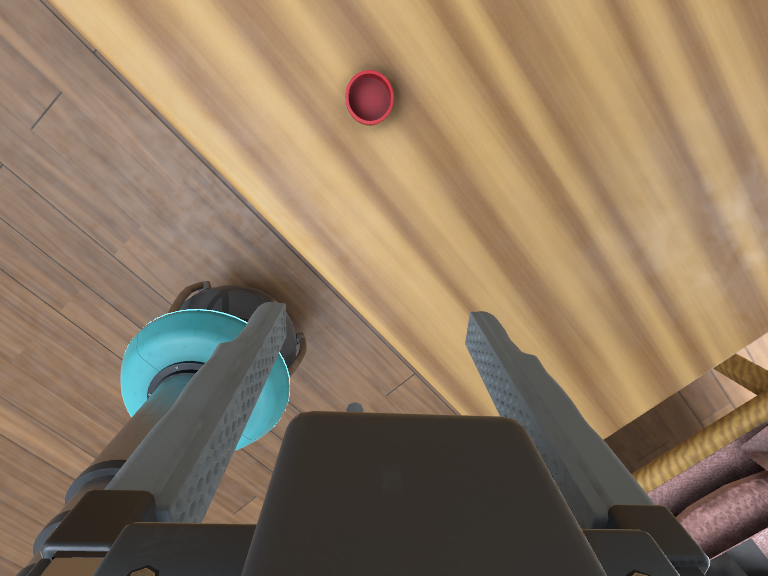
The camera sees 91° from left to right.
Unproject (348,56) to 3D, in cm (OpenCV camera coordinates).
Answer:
(-2.5, -16.3, 26.3)

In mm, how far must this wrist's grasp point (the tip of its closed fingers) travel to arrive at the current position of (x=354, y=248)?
152

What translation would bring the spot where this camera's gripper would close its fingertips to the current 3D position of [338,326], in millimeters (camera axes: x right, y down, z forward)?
(-142, 106, 1020)

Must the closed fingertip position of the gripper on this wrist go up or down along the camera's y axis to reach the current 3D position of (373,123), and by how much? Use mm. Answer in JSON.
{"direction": "up", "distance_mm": 132}

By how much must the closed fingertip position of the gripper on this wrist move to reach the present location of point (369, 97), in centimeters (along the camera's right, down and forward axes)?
(-0.8, -15.4, 10.3)

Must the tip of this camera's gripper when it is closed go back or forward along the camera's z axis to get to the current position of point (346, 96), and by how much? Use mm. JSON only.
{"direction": "forward", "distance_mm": 90}

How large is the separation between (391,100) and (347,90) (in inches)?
1.22

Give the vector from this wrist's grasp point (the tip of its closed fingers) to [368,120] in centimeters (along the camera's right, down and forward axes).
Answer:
(-0.9, -14.0, 10.8)

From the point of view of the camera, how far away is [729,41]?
0.274 metres

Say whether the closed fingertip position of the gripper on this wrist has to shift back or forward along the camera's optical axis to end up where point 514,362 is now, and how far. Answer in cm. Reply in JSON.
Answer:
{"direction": "back", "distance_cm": 4.2}

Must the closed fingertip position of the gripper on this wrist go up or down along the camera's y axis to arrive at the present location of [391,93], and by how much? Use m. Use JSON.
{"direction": "up", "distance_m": 0.151}

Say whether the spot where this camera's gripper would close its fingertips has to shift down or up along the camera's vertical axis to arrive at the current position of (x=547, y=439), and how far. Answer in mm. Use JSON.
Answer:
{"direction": "down", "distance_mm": 22}

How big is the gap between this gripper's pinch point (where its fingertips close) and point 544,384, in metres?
0.076

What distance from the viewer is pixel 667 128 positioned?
0.292 meters

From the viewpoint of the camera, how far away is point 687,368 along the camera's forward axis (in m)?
0.370

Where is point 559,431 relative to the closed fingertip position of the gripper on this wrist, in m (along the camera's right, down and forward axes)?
(0.047, 0.020, -0.073)

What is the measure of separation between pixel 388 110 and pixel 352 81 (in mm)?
30

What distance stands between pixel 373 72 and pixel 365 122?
32mm

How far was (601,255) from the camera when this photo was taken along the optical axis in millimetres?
324

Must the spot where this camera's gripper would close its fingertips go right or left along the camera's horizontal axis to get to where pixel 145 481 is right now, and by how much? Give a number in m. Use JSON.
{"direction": "left", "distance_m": 0.044}
